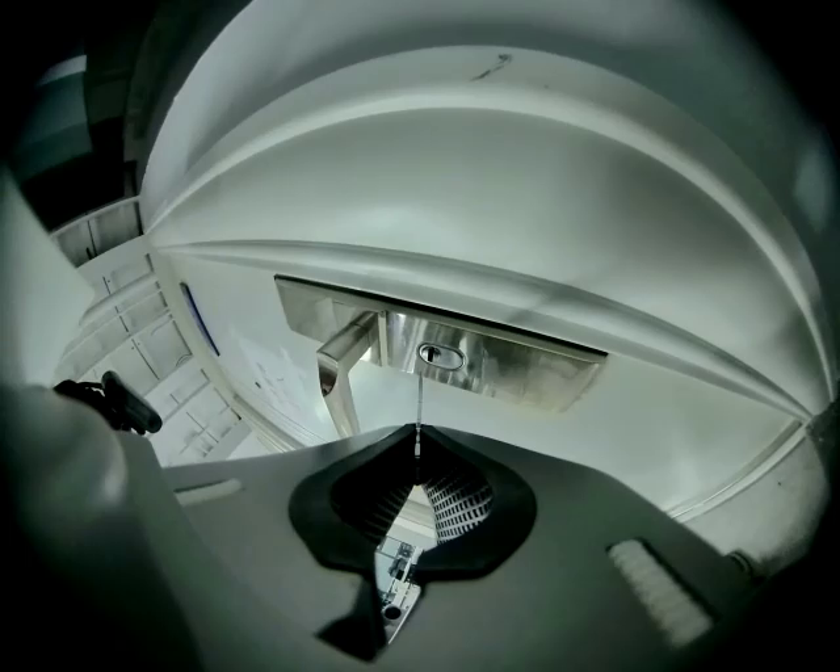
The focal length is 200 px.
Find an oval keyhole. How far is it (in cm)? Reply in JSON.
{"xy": [448, 357], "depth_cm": 15.6}
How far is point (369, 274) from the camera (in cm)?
11.5
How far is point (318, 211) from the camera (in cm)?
9.1
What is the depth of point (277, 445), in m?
0.761
